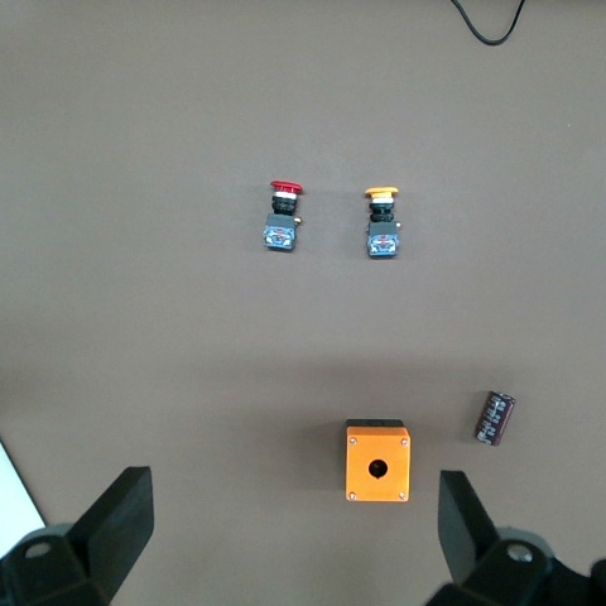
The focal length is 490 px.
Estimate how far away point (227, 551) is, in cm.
63.8
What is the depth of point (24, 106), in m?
0.594
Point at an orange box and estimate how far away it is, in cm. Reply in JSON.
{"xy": [378, 442], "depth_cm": 56.1}
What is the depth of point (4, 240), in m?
0.608
